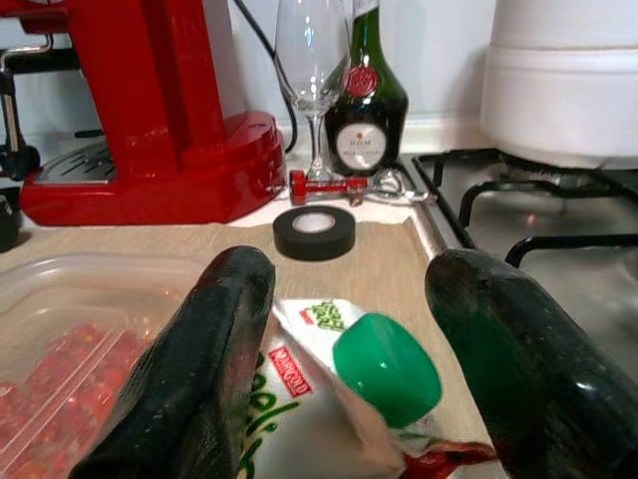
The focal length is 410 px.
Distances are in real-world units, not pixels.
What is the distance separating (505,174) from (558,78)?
11.4cm

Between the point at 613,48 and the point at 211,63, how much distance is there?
32.5cm

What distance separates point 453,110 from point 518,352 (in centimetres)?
50.7

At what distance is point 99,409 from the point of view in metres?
0.159

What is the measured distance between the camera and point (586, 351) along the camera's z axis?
2.32 inches

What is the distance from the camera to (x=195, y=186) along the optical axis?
14.51 inches

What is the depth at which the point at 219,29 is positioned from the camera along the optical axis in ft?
1.279

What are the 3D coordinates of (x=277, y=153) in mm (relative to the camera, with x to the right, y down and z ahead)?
(-46, -90, 444)

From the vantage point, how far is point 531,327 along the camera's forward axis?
6.4cm

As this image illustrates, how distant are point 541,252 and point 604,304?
55 mm

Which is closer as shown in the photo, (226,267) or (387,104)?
(226,267)

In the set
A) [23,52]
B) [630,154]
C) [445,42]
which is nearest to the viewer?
[630,154]

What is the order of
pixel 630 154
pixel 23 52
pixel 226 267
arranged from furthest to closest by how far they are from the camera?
pixel 23 52 > pixel 630 154 > pixel 226 267

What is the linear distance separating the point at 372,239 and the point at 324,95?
0.170m

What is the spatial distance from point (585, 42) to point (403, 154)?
0.226 metres

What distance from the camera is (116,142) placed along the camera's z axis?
0.363m

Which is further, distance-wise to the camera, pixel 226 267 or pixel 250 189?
pixel 250 189

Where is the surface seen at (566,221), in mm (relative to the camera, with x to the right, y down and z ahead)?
(208, -12, 336)

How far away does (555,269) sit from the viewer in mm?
267

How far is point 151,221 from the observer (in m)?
0.386

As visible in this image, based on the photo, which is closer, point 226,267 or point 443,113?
point 226,267

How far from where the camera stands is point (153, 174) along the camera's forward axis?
14.62 inches

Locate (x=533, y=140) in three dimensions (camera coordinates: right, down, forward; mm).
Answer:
(187, -82, 348)
